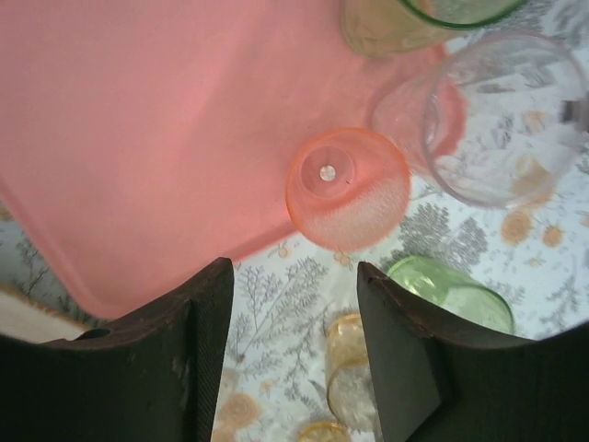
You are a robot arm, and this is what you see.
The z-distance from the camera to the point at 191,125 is 0.299 m.
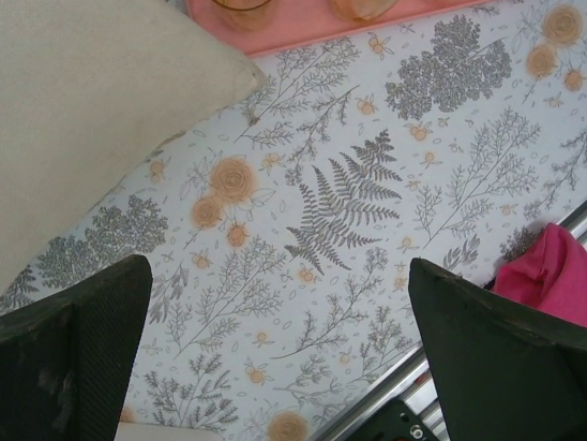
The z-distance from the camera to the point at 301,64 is 0.418 m.
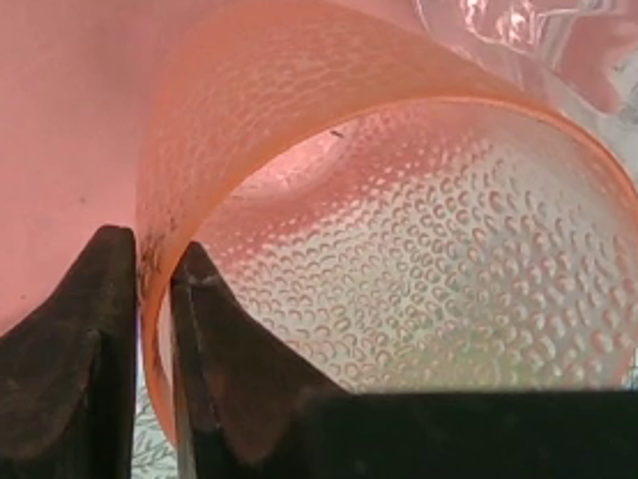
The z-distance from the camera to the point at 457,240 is 0.173 m.
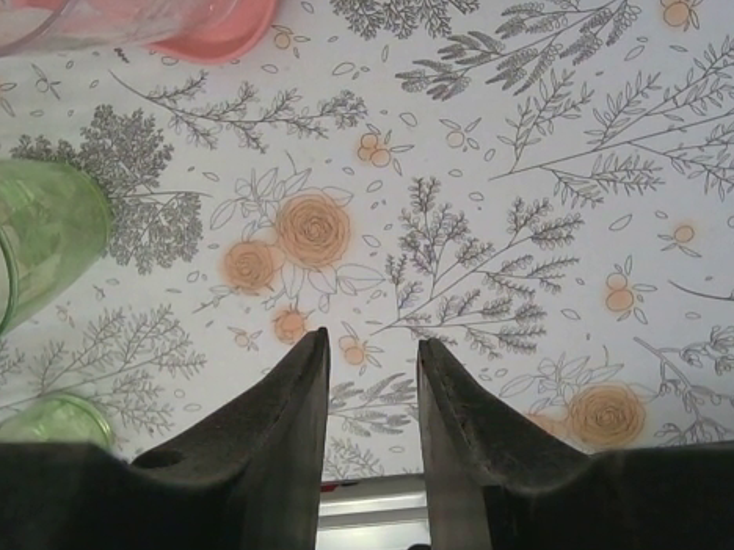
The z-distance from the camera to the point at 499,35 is 0.273 m.
